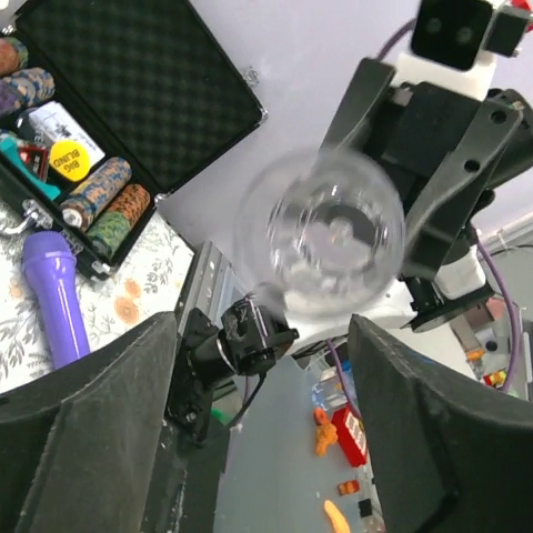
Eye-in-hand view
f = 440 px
Should the camera pan right to bring the purple tube seen at (48, 258) to the centre of the shot?
A) no
B) yes

A)

If the camera swivels sideways, in which direction, right or left, is the purple tube seen at (48, 258) lost before it is ever centred?
A) right
B) left

A)

